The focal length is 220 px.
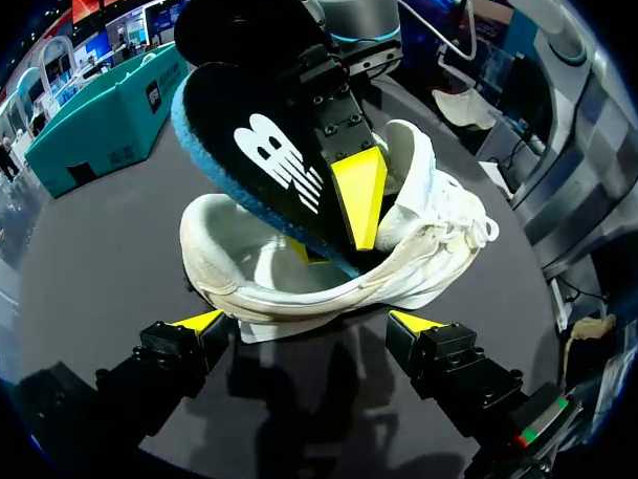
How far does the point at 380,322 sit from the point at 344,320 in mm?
34

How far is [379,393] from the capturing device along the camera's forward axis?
0.498ft

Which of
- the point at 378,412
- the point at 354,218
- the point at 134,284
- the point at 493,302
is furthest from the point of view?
the point at 493,302

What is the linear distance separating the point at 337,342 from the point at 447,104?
204.4 cm

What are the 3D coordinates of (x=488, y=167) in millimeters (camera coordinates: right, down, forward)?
(767, -321, 744)

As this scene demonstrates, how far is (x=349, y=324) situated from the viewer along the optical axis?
18.2 centimetres

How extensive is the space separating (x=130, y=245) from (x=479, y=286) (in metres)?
0.413

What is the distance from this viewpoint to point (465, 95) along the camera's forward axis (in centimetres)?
137.3

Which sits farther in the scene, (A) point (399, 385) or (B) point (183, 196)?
(B) point (183, 196)

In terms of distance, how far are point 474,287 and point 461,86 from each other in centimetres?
449.6

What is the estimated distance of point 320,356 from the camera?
0.545 feet

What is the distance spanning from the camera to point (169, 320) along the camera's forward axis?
0.161m

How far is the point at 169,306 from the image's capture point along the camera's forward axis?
0.548 feet

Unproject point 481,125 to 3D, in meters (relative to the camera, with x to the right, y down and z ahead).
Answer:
(1.279, -0.887, 1.216)

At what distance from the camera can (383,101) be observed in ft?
1.362

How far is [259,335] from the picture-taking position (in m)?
0.161

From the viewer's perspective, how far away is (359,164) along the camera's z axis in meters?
0.087

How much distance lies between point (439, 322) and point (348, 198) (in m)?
0.178

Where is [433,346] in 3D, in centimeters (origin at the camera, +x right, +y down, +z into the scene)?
(4.0, 3.8, 6.4)

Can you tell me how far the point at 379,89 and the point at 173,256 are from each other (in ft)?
1.864

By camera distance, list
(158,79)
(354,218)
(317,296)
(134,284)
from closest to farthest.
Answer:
1. (354,218)
2. (317,296)
3. (134,284)
4. (158,79)

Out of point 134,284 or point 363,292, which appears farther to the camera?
point 134,284

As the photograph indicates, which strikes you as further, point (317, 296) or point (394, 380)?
point (394, 380)
